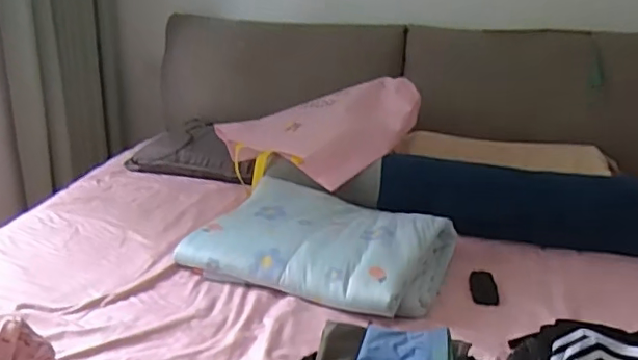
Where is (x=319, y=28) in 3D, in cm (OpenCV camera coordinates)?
(0.2, -55.5, 216.9)

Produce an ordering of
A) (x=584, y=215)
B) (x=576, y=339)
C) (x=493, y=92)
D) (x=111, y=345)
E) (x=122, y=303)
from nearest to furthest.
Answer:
(x=576, y=339) < (x=111, y=345) < (x=122, y=303) < (x=584, y=215) < (x=493, y=92)

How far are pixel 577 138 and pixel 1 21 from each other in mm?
1918

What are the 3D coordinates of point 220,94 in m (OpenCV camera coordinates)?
(-0.375, -0.327, 2.259)

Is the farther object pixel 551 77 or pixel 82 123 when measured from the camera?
pixel 82 123

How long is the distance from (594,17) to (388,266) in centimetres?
176.4

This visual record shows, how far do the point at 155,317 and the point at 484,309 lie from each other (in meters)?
0.643

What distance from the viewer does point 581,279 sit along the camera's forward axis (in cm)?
132.2

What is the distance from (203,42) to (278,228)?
3.741 ft

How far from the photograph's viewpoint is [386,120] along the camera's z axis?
5.216 feet

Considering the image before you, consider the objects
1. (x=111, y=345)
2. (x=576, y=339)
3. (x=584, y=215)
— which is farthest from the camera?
(x=584, y=215)

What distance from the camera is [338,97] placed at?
1708 millimetres

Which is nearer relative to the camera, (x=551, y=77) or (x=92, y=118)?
(x=551, y=77)

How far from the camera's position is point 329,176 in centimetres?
149.9

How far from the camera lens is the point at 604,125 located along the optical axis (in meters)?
1.972

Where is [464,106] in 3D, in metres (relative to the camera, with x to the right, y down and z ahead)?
(0.520, -0.261, 2.106)

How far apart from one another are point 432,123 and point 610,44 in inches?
24.66

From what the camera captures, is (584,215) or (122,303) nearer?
(122,303)

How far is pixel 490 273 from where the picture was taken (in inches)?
51.07

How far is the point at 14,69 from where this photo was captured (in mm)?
1916

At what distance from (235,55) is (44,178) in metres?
0.820

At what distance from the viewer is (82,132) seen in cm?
222.5

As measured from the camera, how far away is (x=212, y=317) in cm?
109.1
